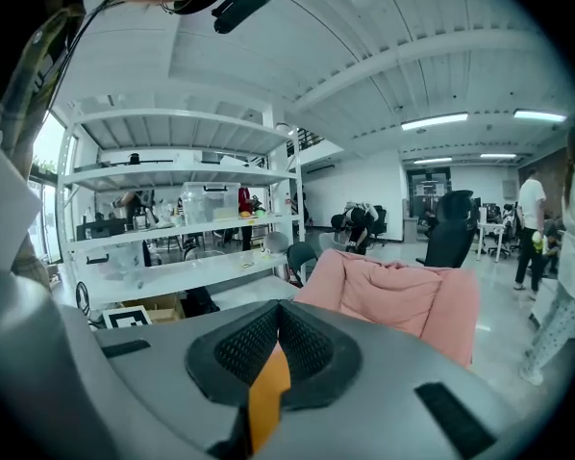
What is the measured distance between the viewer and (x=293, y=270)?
106.6 centimetres

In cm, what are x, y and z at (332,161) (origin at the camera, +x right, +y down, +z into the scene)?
(160.9, -244.7, 478.1)

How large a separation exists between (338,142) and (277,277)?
3240 millimetres

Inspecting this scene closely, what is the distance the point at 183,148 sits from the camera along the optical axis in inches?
47.49

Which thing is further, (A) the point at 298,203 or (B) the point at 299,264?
(A) the point at 298,203

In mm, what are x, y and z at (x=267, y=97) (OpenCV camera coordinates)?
(-271, -1939, 1667)

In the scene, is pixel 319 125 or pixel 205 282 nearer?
pixel 205 282

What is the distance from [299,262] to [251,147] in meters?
1.387

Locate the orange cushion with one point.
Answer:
(265,396)

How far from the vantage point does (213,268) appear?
1167 millimetres

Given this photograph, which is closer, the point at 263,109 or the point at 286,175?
the point at 286,175

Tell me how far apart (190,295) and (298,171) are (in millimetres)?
1594

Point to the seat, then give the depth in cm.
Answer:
(405, 299), 40.2 cm

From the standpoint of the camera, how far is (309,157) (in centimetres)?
428.9

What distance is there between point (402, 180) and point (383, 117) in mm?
2324

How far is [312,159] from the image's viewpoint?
13.852 feet

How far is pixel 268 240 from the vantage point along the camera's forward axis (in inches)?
60.59

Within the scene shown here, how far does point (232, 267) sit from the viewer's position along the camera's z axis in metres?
1.200

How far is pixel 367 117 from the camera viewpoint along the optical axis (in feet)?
7.581
